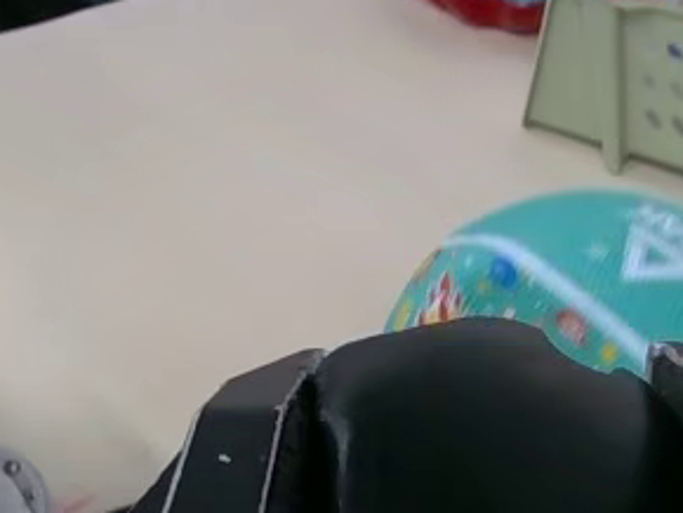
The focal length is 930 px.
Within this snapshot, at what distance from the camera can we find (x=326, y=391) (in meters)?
0.081

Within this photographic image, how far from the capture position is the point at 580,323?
0.918 ft

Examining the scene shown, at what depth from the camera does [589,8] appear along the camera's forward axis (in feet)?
1.834

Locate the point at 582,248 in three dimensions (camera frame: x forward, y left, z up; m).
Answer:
(0.292, -0.077, 0.003)

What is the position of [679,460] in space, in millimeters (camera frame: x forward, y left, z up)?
(78, -30, -18)

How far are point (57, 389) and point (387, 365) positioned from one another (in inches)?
16.06

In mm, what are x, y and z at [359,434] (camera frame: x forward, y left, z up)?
(76, -1, -15)

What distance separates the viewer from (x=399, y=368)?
83 millimetres

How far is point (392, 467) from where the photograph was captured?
0.241 ft

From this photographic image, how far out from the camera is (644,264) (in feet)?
0.925

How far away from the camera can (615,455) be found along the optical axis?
0.248ft

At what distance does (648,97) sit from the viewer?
56.4cm

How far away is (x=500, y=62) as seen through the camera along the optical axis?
0.727 meters

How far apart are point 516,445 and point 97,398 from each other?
406 mm
